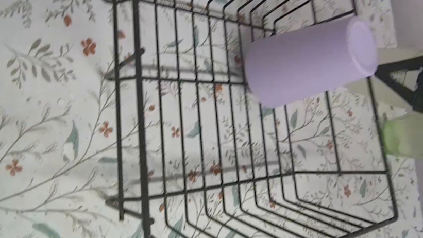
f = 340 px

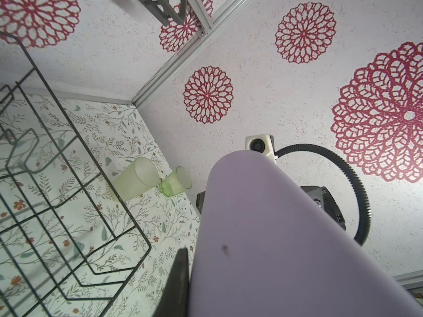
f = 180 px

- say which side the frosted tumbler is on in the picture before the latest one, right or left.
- Right.
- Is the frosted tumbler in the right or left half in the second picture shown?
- Left.
